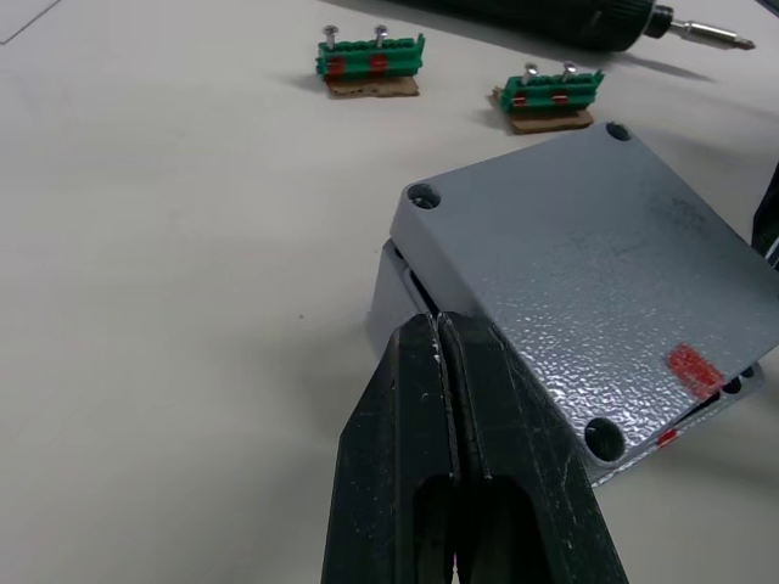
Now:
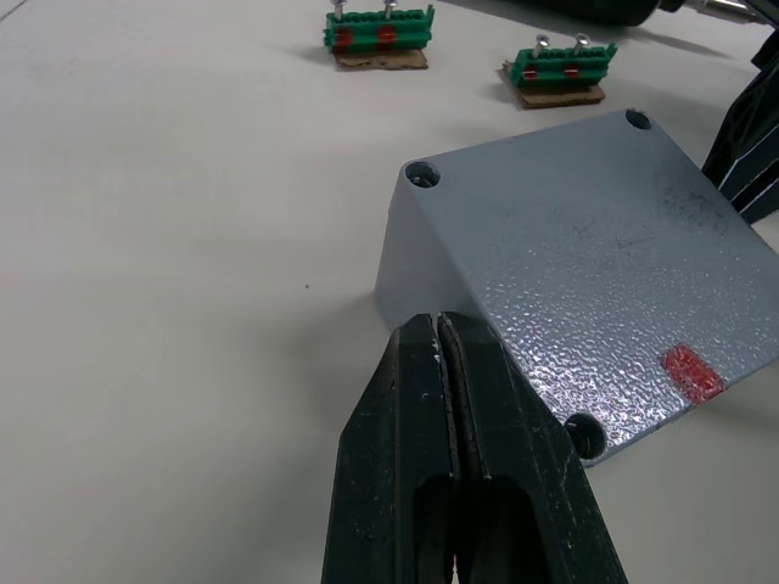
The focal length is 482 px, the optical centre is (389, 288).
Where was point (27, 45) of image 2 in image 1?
[23, 76]
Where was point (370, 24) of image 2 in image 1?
[362, 53]
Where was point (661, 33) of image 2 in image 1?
[646, 58]
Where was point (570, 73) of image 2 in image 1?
[559, 99]
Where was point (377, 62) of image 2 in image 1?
[369, 90]
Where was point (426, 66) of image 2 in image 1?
[417, 93]
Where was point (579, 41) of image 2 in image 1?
[567, 69]
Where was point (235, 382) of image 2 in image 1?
[228, 412]
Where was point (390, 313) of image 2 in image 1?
[383, 340]
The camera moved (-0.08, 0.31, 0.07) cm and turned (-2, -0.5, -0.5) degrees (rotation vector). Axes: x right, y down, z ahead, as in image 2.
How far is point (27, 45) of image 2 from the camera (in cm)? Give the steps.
Match in image 1: (23, 76)
Lens distortion: small
Without the rotation = (23, 76) rotated by (2, 0.5, 0.5) degrees = (26, 54)
Shift in y = 54 − 45 = 9 px, too small to triangulate
Estimated depth ≈ 17.9 cm
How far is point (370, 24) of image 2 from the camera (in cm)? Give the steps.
Match in image 1: (362, 53)
Lens distortion: small
Without the rotation = (362, 53) rotated by (2, 0.5, 0.5) degrees = (368, 32)
Shift in y = 32 − 24 = 8 px, too small to triangulate
Estimated depth ≈ 19.8 cm
